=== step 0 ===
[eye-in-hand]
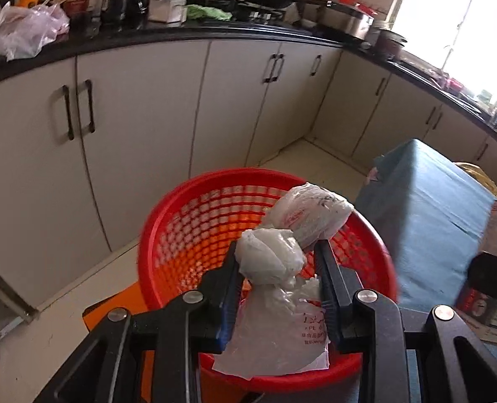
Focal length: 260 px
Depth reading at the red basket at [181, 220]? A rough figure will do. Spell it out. twenty-three centimetres
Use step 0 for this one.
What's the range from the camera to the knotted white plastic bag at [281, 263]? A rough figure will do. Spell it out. nine centimetres
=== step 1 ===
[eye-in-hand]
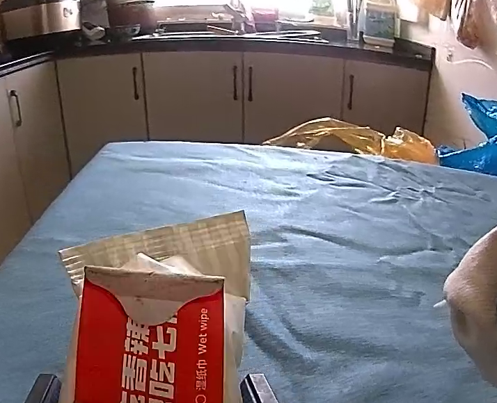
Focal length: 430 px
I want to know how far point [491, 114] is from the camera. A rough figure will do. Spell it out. ninety centimetres
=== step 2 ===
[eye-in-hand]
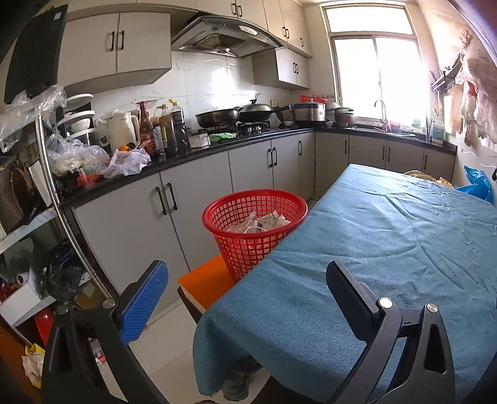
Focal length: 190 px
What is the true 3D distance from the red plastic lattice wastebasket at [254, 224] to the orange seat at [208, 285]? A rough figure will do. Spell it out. twenty-one centimetres
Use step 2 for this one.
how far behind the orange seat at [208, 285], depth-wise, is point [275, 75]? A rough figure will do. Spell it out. one hundred six centimetres
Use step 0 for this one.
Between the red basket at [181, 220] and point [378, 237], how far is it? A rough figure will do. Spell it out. eighteen centimetres
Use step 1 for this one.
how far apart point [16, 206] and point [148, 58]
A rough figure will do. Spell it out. seventy-three centimetres
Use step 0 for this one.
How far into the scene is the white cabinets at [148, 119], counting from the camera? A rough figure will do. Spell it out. sixty-four centimetres
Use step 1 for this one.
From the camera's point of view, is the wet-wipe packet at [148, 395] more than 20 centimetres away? no
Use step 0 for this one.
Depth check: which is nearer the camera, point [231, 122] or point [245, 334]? point [245, 334]
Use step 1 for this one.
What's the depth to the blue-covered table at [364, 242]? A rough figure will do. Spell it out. thirty-five centimetres
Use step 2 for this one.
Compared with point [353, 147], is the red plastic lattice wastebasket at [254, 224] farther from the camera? no
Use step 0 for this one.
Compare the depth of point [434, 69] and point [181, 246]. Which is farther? point [434, 69]
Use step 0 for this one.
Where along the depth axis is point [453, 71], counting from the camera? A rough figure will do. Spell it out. one hundred thirty-five centimetres
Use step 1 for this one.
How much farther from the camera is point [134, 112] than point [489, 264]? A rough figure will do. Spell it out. one hundred forty-seven centimetres
